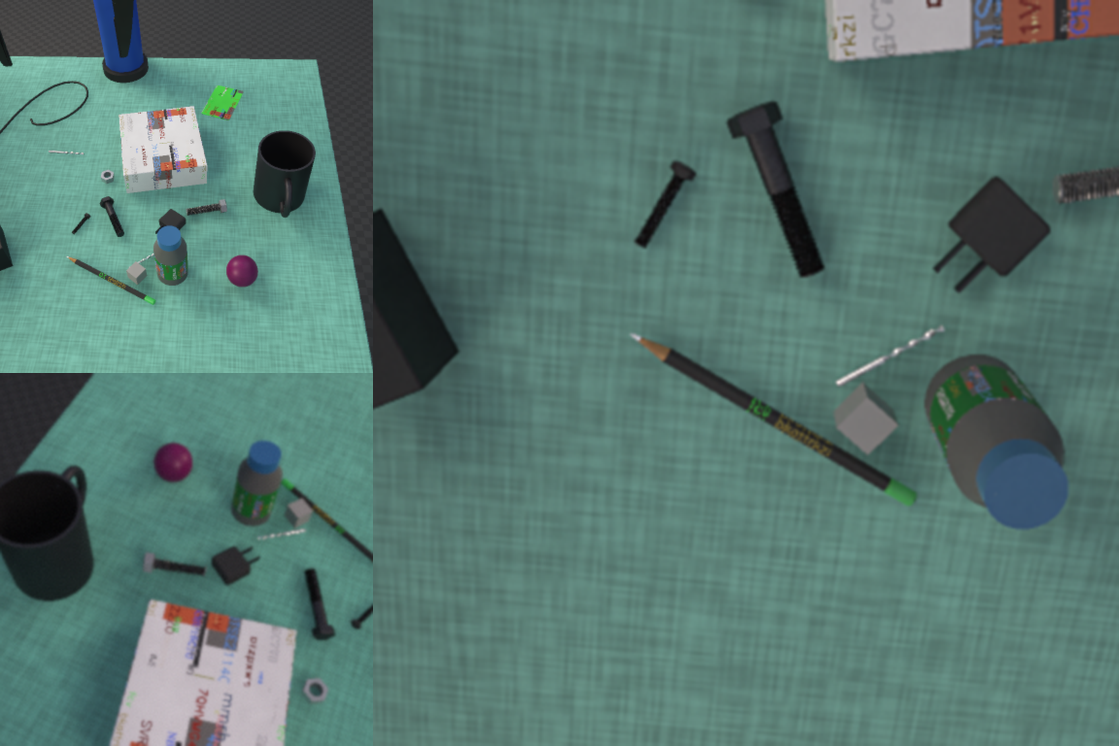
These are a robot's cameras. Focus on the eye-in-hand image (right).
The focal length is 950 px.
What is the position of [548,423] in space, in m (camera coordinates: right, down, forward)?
(-0.089, 0.023, 0.429)

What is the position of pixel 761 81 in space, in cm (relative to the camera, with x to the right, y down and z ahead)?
(0.6, -11.6, 37.8)

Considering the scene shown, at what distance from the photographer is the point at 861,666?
470mm

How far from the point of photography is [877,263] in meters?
0.40

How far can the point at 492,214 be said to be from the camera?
1.305 feet

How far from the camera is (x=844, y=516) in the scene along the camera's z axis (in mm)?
442

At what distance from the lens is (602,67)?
1.238 ft

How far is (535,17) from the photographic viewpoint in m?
0.37

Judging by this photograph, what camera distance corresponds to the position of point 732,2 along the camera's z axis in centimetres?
36.9

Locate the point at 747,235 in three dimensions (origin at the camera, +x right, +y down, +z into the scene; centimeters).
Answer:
(0.0, -5.8, 39.9)

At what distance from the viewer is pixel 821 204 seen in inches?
15.51

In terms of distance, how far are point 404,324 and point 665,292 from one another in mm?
106

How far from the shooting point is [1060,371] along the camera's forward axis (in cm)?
41.7
